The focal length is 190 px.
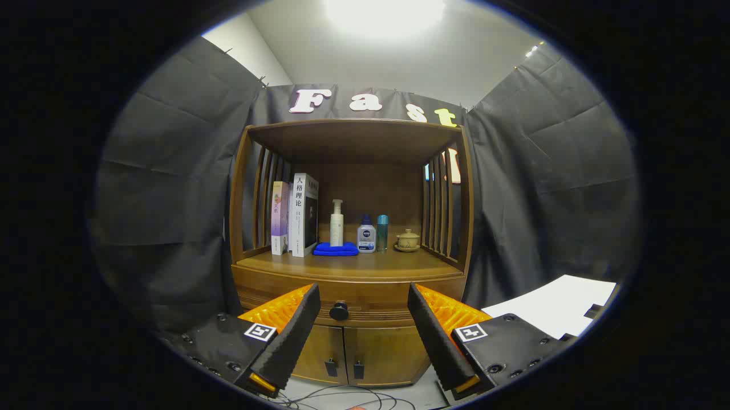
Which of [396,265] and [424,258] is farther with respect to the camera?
[424,258]

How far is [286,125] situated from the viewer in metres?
0.374

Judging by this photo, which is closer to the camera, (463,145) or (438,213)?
(463,145)

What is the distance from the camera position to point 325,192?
70.6cm

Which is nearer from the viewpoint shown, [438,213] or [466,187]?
[466,187]

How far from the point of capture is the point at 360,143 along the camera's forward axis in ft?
1.670

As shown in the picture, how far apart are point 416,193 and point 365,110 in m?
0.873

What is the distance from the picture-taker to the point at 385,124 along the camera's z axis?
39.2cm

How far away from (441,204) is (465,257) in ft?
0.720

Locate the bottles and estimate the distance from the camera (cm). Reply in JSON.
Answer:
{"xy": [366, 234], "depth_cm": 59.7}

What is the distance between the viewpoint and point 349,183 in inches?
28.06

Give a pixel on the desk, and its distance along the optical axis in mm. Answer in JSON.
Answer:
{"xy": [353, 264], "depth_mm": 458}

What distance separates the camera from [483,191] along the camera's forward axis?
3.520ft

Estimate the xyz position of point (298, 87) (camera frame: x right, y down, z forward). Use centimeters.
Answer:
(-55.6, -112.7, 105.7)

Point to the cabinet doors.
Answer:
[357,353]

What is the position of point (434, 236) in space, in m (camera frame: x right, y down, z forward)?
(0.205, 0.084, 0.560)

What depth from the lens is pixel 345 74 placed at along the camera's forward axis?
124.7 cm

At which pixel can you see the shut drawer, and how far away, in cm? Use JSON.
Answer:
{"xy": [348, 295], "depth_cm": 34.3}

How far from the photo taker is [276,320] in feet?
0.253

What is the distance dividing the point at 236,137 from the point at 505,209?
1712mm

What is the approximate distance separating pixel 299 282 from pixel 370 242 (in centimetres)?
30.2
